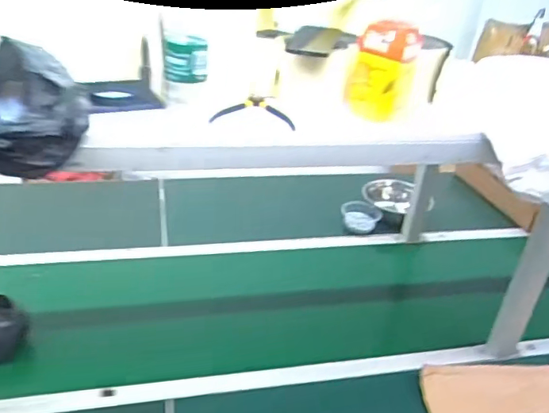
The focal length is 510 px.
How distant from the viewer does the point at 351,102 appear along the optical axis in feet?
2.72

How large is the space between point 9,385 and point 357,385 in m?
0.70

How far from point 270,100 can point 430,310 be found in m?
1.03

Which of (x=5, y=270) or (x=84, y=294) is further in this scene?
(x=84, y=294)

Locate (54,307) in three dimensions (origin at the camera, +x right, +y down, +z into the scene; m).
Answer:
(-0.506, 0.233, 1.178)

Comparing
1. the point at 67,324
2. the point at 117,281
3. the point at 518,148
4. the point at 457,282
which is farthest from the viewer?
the point at 457,282

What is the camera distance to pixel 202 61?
721mm

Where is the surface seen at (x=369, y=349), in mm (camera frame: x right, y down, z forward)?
(326, 492, 1761)

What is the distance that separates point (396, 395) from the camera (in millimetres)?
880

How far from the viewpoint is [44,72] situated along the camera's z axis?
65.2 centimetres

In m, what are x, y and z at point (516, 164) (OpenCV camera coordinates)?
(0.353, -0.062, 0.749)

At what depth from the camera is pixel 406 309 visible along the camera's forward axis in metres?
1.66

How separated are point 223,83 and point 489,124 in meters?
0.45

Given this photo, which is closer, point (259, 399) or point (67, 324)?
point (259, 399)

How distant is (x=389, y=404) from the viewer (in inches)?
34.74

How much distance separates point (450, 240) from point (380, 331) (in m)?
0.46

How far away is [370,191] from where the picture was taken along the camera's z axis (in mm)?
1496

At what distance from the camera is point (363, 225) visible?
140.6 cm

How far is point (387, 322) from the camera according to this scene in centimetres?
170.9

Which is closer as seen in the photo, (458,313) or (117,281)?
(117,281)

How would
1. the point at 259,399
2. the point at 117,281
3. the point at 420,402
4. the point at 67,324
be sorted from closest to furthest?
the point at 420,402
the point at 259,399
the point at 67,324
the point at 117,281

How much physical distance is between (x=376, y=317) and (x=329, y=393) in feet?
2.59

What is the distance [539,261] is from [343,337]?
94.8 cm
